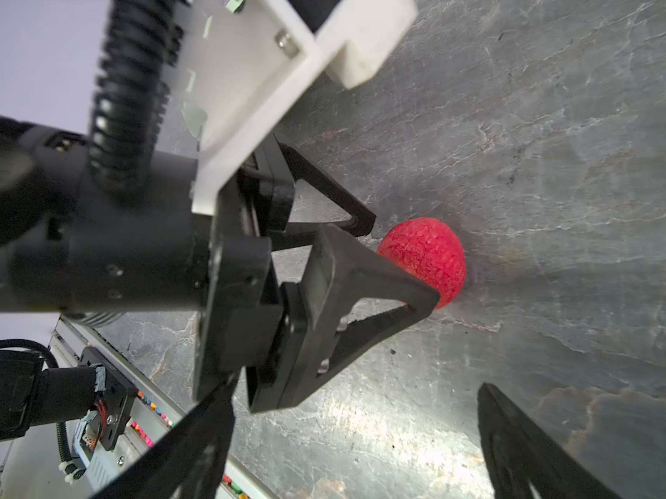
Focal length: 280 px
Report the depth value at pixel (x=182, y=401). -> Approx. 323 mm
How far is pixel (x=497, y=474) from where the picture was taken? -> Approx. 80 mm
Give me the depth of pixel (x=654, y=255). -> Approx. 127 mm
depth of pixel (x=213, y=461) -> Approx. 88 mm
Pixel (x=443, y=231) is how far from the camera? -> Approx. 155 mm
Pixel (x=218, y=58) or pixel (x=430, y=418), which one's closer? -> Pixel (x=218, y=58)
